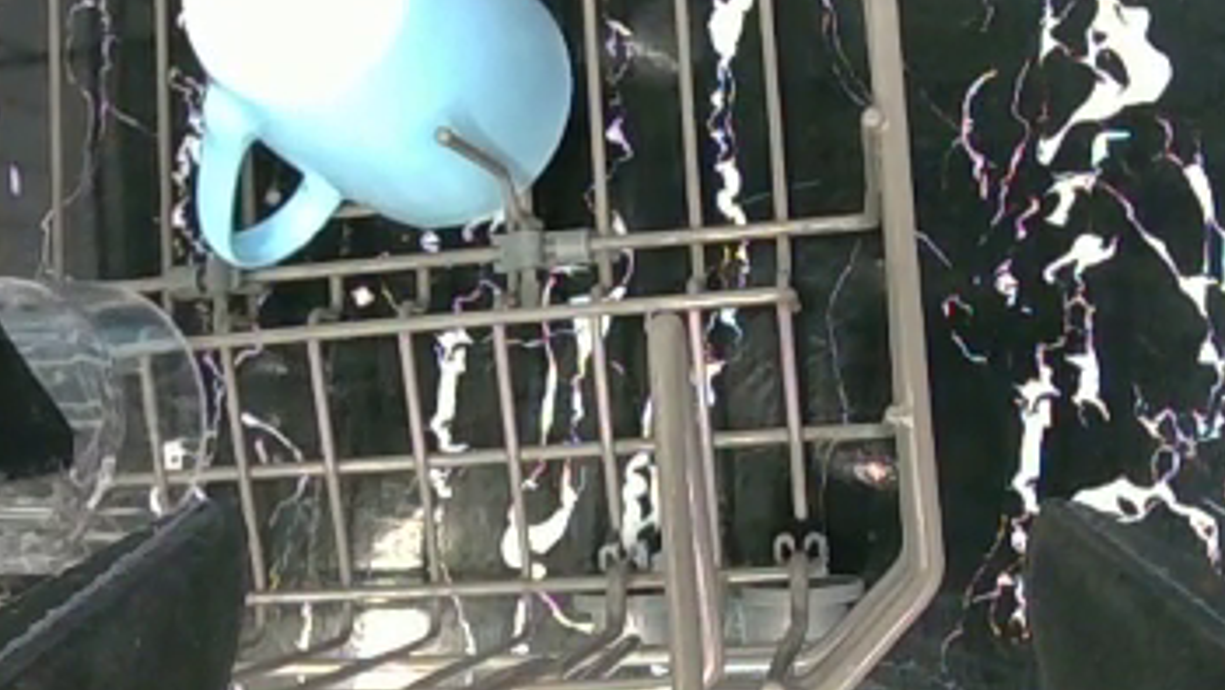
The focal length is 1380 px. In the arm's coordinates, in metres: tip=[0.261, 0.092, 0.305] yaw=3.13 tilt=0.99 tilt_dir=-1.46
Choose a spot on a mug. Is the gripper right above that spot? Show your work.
Mug: pixel (372, 47)
Spot straight below the gripper: (716, 528)
Offset right in the image ≈ -0.091 m
Offset up in the image ≈ 0.111 m
Image right, in the arm's axes = (cos(yaw), sin(yaw)) = (cos(3.13), sin(3.13)) = (-1.000, 0.012)
Image up, in the arm's axes = (-sin(yaw), cos(yaw)) = (-0.012, -1.000)
Move = offset right × image right + offset up × image up = -0.091 × (-1.000, 0.012) + 0.111 × (-0.012, -1.000) = (0.090, -0.112) m
Target = tip + move = (0.261, 0.092) + (0.090, -0.112) = (0.351, -0.020) m
Length of the move = √(0.090² + (-0.112)²) = 0.144 m
Lined up (within 0.02 m)? 0.144 ≥ 0.02, so no
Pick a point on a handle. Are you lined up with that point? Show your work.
Handle: pixel (278, 236)
Spot straight below the gripper: (716, 528)
Offset right in the image ≈ -0.157 m
Offset up in the image ≈ 0.086 m
Image right, in the arm's axes = (cos(yaw), sin(yaw)) = (cos(3.13), sin(3.13)) = (-1.000, 0.012)
Image up, in the arm's axes = (-sin(yaw), cos(yaw)) = (-0.012, -1.000)
Move = offset right × image right + offset up × image up = -0.157 × (-1.000, 0.012) + 0.086 × (-0.012, -1.000) = (0.156, -0.088) m
Target = tip + move = (0.261, 0.092) + (0.156, -0.088) = (0.417, 0.004) m
Length of the move = √(0.156² + (-0.088)²) = 0.179 m
Lined up (within 0.02 m)? 0.179 ≥ 0.02, so no
